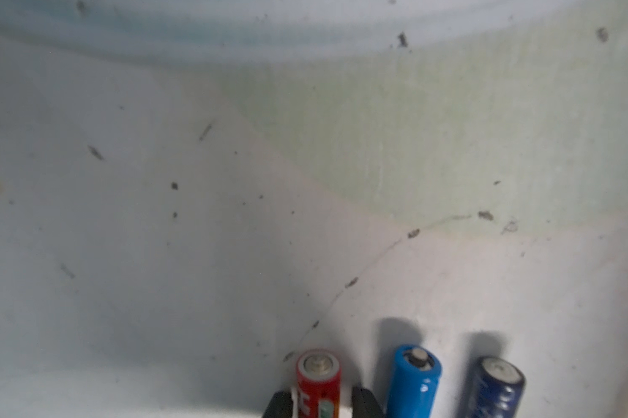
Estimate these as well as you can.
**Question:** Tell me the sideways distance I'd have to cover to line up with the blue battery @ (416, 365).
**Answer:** Right 2.8 cm

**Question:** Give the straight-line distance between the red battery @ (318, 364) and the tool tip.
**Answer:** About 1.8 cm

